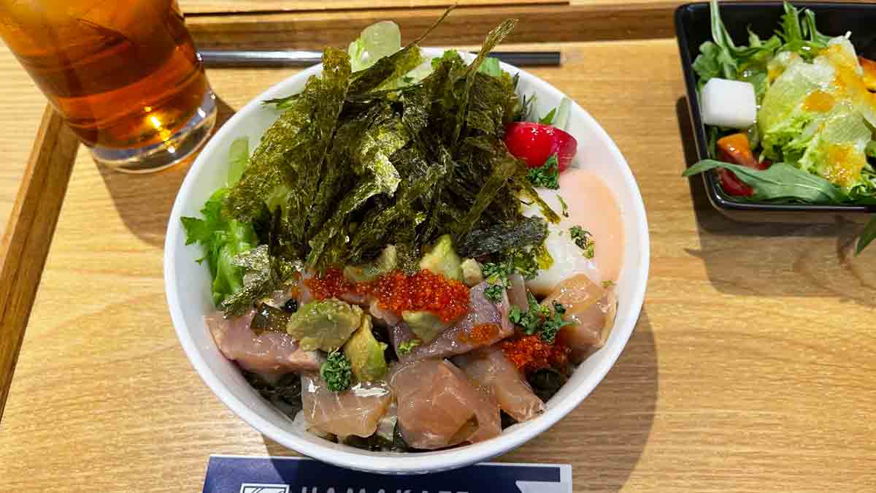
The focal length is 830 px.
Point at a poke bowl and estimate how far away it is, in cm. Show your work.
Location: (416, 345)
Opposite edges: (181, 339), (647, 269)
Size in pixels = sqrt((647 - 181)^2 + (339 - 269)^2) = 471 px
Actual size ≈ 16.4 cm
Distance = focal length * actual size / size in pixels = 830 * 16.4 / 471 = 28.9 cm
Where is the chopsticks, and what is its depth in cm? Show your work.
Location: (318, 58)
Opposite edges: (202, 58), (560, 58)
Size in pixels = 560 - 202 = 358 px
Actual size ≈ 18.4 cm
Distance = focal length * actual size / size in pixels = 830 * 18.4 / 358 = 42.7 cm
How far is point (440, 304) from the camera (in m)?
0.276
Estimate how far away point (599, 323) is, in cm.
28.9
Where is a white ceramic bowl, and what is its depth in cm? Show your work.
Location: (279, 424)
Opposite edges: (171, 305), (647, 274)
Size in pixels = sqrt((647 - 171)^2 + (305 - 274)^2) = 477 px
Actual size ≈ 16.8 cm
Distance = focal length * actual size / size in pixels = 830 * 16.8 / 477 = 29.2 cm
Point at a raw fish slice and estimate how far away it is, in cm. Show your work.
Location: (464, 330)
Opposite edges: (398, 356), (507, 311)
Size in pixels = sqrt((507 - 398)^2 + (356 - 311)^2) = 118 px
Actual size ≈ 4.0 cm
Distance = focal length * actual size / size in pixels = 830 * 4.0 / 118 = 28.1 cm
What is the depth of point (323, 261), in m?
0.288
